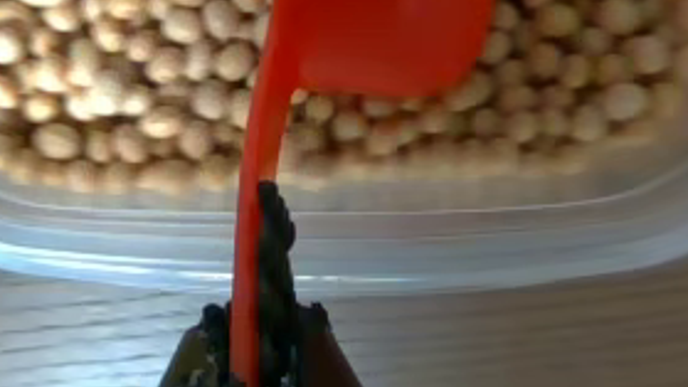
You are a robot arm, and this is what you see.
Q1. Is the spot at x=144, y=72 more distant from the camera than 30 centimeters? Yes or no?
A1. no

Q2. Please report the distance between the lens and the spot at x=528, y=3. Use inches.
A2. The depth is 5.6 inches.

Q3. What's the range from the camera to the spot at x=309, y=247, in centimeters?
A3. I'd say 13.6 centimeters.

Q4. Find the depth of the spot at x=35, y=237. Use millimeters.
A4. Roughly 127 millimeters from the viewpoint.

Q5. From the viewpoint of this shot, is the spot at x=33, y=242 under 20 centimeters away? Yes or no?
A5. yes

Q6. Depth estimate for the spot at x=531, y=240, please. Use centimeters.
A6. The spot at x=531, y=240 sits about 13.3 centimeters away.

